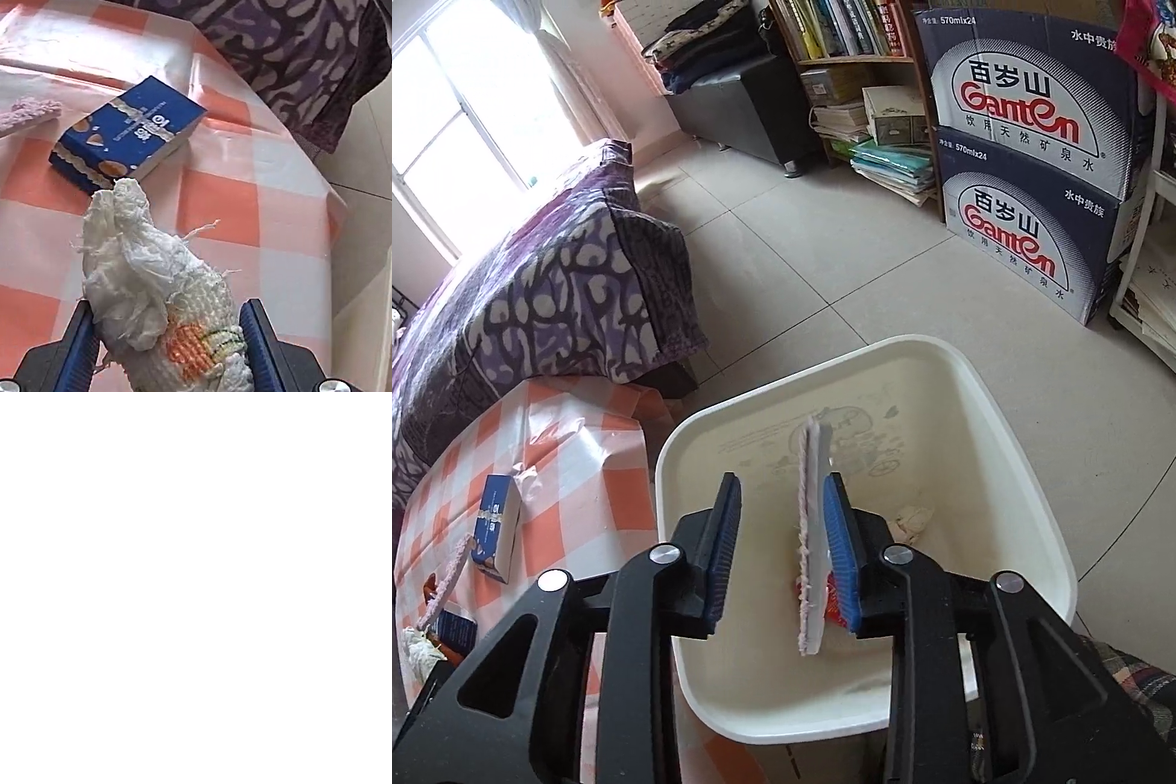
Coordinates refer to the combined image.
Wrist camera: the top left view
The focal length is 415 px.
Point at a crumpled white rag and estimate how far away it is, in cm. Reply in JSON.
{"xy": [170, 324], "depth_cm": 10.1}
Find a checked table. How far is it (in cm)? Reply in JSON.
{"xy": [17, 317], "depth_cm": 20.6}
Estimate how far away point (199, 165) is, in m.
0.291
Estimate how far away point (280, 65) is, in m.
0.447
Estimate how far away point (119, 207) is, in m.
0.113
